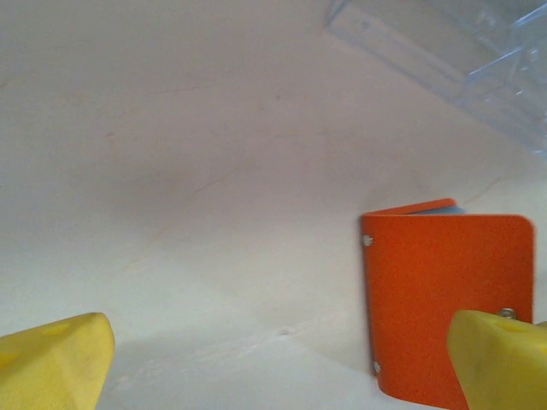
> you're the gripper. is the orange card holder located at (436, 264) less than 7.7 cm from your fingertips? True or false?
False.
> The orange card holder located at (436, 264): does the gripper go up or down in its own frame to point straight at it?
Down.
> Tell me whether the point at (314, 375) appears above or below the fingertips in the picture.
Below.
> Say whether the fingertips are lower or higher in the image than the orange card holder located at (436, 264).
Lower.
